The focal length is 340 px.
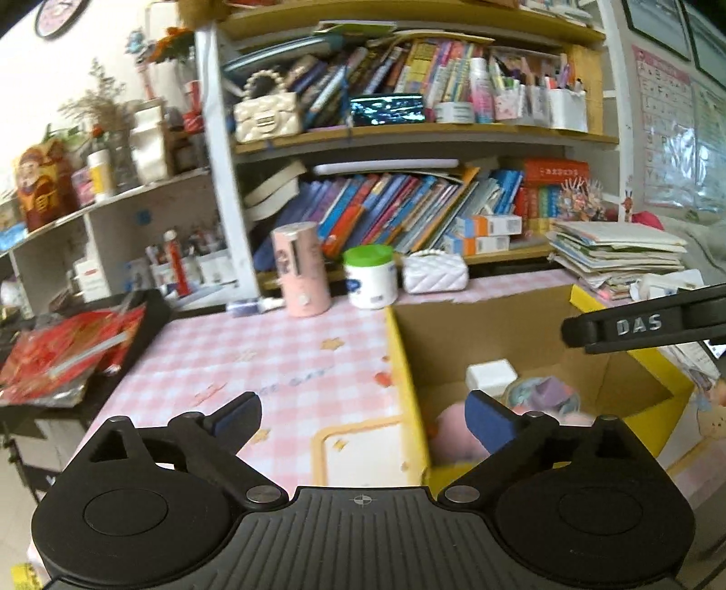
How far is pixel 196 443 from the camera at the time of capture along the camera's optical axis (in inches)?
3.04

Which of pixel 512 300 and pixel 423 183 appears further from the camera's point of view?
pixel 423 183

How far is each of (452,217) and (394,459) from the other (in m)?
0.586

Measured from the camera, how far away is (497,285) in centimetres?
67.5

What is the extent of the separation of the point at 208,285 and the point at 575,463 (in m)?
0.913

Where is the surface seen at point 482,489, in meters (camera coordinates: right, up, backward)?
(0.025, -0.037, -0.062)

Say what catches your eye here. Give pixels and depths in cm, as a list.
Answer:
- cardboard box (399, 363): 28.5 cm
- pink checked worktop (272, 345): 55.4 cm

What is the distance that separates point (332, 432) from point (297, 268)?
0.317m

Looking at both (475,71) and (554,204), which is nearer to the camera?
(475,71)

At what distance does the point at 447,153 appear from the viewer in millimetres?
738

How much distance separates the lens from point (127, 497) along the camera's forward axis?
49 mm

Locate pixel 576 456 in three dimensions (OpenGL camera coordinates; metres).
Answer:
(0.051, -0.035, -0.066)

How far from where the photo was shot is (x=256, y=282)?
0.682m

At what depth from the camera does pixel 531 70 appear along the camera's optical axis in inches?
21.51

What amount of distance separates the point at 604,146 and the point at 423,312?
78.3 centimetres

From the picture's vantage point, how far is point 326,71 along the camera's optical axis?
1.885 feet

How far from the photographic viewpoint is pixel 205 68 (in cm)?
46.9

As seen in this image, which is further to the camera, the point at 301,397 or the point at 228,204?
the point at 228,204
